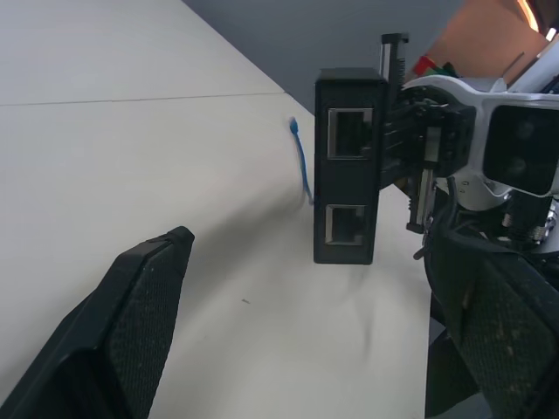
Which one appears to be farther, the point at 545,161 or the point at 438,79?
the point at 438,79

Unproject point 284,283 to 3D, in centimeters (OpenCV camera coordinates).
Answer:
(0.4, 5.9, 28.1)

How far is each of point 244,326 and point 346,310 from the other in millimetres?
113

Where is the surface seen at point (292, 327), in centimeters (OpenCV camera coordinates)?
(0.9, 8.6, 25.2)

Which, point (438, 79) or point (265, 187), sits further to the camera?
point (265, 187)

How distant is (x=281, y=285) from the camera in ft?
0.91

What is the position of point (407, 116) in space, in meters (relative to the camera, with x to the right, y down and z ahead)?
(0.067, -0.049, 0.179)

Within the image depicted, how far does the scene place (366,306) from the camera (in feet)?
1.07

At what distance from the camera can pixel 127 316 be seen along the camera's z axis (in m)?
0.06

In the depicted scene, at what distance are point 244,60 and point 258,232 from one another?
1.488 feet

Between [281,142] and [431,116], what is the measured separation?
1.029 ft

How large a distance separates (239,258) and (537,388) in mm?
224

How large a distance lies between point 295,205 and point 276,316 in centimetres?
15.2

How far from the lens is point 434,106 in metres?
0.17

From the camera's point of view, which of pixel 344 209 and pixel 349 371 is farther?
pixel 349 371

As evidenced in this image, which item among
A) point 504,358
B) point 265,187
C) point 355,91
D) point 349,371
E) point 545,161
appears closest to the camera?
point 504,358

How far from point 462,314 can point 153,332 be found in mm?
70

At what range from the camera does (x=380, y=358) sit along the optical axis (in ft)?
0.94

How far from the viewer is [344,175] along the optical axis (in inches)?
5.30

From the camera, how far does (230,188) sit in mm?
328

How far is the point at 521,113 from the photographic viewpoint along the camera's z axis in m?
0.17

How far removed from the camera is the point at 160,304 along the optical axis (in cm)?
7.8

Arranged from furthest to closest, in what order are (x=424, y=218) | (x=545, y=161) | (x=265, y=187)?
(x=265, y=187) > (x=424, y=218) > (x=545, y=161)
